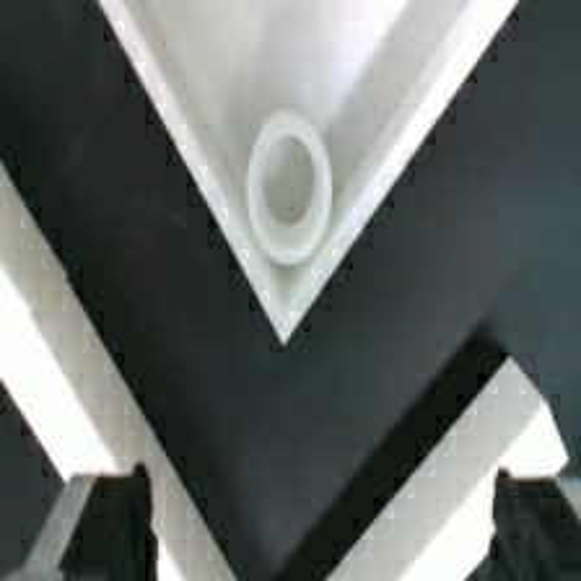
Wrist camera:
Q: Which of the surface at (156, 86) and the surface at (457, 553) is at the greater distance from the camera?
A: surface at (457, 553)
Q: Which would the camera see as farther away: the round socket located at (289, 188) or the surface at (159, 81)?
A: round socket located at (289, 188)
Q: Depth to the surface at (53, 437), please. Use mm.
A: 170
